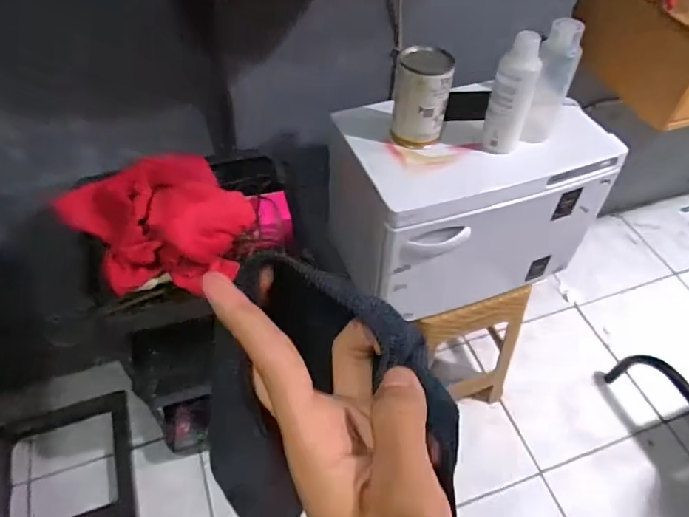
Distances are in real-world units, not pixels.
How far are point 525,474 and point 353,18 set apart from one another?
110.2 cm

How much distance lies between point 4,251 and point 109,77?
0.486 m

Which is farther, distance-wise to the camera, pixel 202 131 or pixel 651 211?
pixel 651 211

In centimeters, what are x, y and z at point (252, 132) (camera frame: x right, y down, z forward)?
(-17.0, -23.3, 96.7)

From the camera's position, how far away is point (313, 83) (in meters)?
0.935

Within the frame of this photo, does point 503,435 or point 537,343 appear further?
point 537,343

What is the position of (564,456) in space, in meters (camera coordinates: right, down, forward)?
(0.568, 0.511, 1.348)

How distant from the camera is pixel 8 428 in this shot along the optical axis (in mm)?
1300

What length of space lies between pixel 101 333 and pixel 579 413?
4.376ft

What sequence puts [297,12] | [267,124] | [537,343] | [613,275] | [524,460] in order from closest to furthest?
1. [297,12]
2. [267,124]
3. [524,460]
4. [537,343]
5. [613,275]

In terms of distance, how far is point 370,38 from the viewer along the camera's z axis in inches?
36.55

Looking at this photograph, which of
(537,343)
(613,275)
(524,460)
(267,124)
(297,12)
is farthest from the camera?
(613,275)

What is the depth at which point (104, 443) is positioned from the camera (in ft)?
4.341

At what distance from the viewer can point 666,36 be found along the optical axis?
946 mm

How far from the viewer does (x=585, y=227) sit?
990mm

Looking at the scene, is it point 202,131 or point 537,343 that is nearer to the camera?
point 202,131

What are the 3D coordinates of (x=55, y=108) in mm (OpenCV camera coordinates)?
(-518, -268, 935)

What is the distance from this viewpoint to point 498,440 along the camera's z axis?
1.322 m

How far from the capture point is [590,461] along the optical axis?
1.324 meters

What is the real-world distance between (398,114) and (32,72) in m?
0.623

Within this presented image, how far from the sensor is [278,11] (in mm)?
871

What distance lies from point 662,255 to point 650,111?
0.961 metres

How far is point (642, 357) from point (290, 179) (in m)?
1.040
